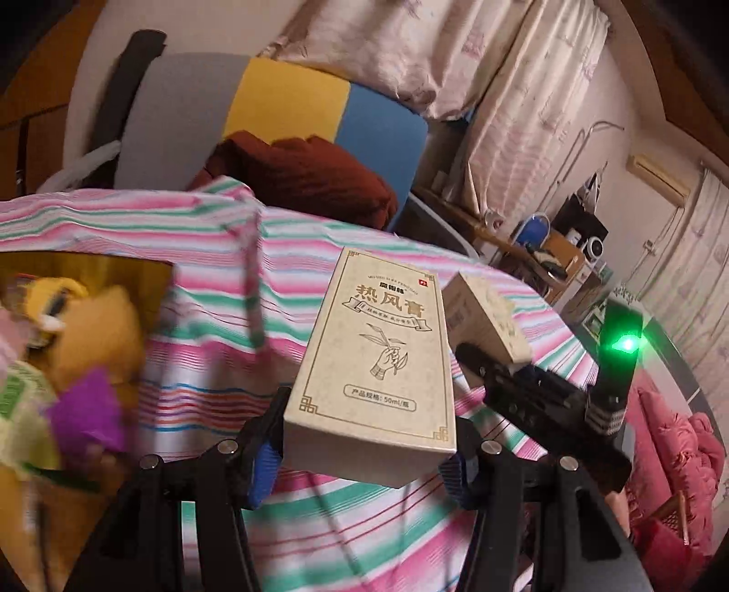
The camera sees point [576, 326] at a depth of 2.130 m.
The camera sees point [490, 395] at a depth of 0.167 m.
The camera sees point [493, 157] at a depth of 1.079 m.
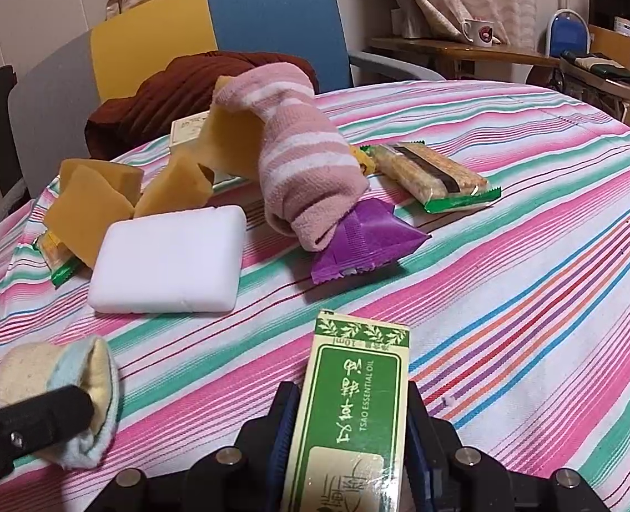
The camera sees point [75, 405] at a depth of 0.097 m.
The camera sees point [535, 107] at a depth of 0.395 m.
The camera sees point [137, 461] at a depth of 0.113 m.
